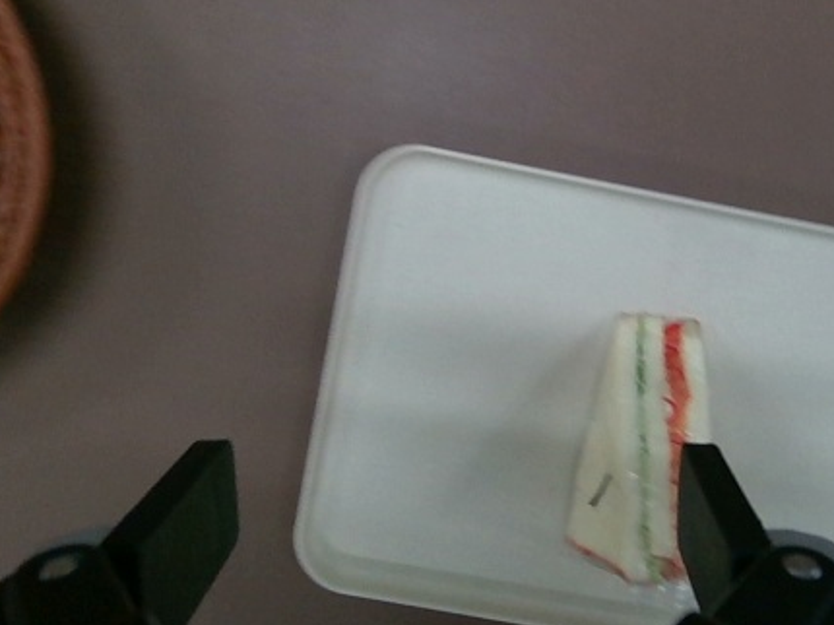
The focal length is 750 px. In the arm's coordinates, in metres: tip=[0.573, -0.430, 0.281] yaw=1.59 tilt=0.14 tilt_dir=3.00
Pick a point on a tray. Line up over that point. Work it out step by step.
Tray: pixel (489, 270)
Spot straight below the gripper: (484, 291)
Gap right in the picture ~ 0.002 m
Gap up in the picture ~ 0.012 m
Picture right, in the arm's axes = (cos(yaw), sin(yaw)) = (cos(1.59), sin(1.59)) = (-0.019, 1.000)
Picture up, in the arm's axes = (-sin(yaw), cos(yaw)) = (-1.000, -0.019)
Move = gap right * picture right + gap up * picture up = 0.002 * (-0.019, 1.000) + 0.012 * (-1.000, -0.019) = (-0.012, 0.002) m
Target = tip + move = (0.573, -0.430) + (-0.012, 0.002) = (0.561, -0.428) m
Distance to move = sqrt((-0.012)**2 + 0.002**2) = 0.012 m
Lined up before the move (within 0.02 m)? 0.012 < 0.02, so yes
